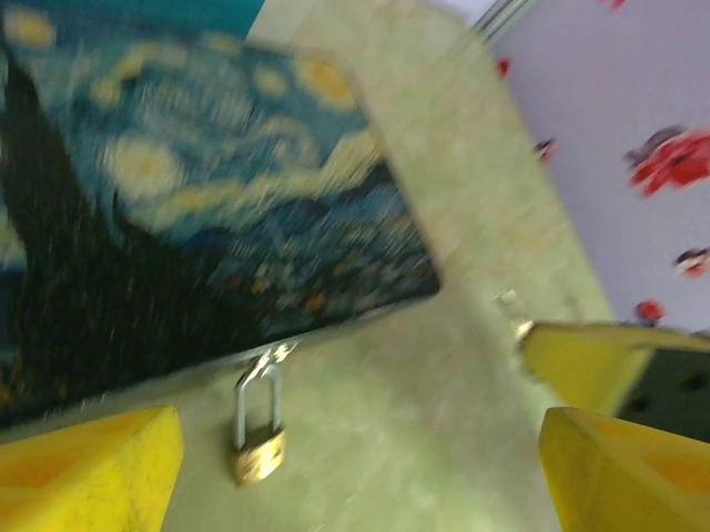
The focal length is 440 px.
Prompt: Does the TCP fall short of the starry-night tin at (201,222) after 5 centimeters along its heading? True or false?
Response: true

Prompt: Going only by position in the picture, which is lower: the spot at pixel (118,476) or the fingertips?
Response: the spot at pixel (118,476)

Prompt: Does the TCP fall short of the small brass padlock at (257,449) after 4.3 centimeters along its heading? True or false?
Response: true

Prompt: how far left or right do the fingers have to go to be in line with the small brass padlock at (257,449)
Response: 5.3 centimeters to the left

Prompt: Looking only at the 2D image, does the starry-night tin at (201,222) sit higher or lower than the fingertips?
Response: higher

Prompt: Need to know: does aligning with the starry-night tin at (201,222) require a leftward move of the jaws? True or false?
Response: true

